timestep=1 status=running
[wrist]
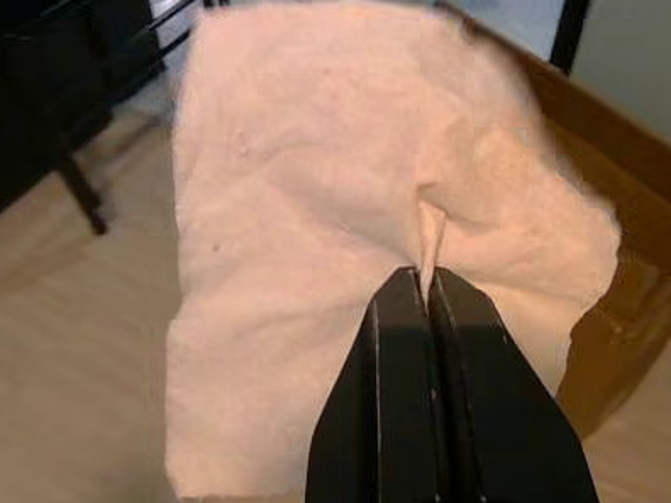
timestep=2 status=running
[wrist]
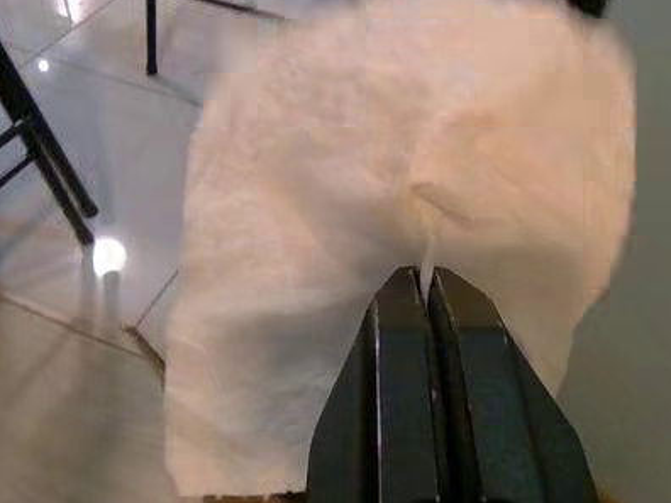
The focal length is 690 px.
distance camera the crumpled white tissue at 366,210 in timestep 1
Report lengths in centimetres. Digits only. 12.1
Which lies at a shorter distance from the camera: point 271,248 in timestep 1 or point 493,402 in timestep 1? point 493,402 in timestep 1
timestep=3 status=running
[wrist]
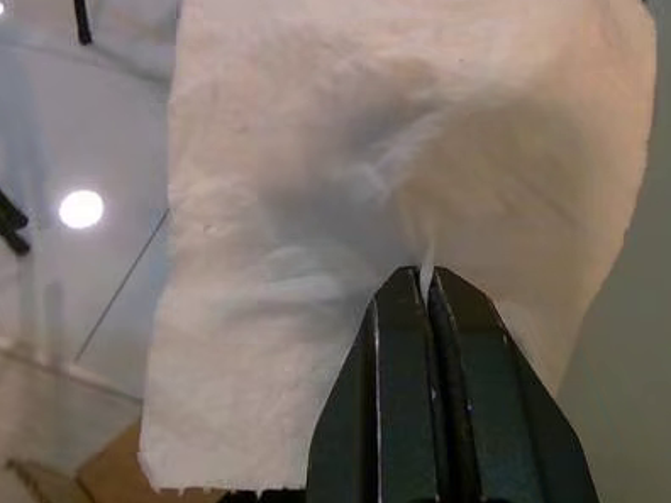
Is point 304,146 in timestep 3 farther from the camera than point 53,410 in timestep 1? no
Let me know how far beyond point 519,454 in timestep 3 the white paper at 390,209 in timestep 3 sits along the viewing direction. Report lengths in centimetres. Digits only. 3.9
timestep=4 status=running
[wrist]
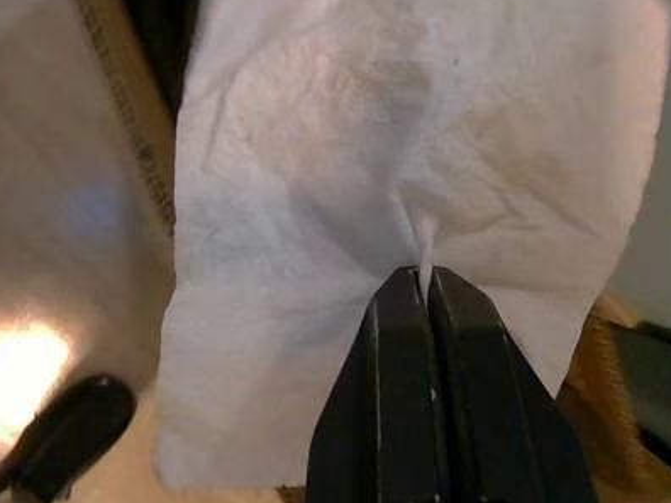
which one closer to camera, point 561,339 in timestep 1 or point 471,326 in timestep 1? point 471,326 in timestep 1
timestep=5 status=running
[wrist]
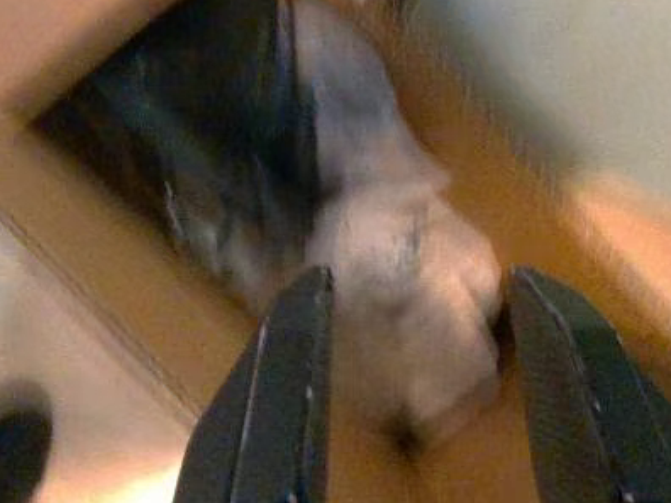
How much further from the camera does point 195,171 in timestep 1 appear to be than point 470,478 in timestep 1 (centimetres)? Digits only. 7.7
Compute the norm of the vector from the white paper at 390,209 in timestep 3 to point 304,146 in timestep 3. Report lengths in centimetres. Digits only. 1.8
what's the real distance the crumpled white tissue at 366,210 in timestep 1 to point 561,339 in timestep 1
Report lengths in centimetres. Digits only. 4.3
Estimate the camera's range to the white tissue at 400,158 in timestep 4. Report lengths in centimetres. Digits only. 11.2
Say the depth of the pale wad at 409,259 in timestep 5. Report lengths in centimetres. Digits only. 50.7
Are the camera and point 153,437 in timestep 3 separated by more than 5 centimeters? yes
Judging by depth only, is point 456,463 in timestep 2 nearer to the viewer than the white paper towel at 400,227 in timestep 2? yes
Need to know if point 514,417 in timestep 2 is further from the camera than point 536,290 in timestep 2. no
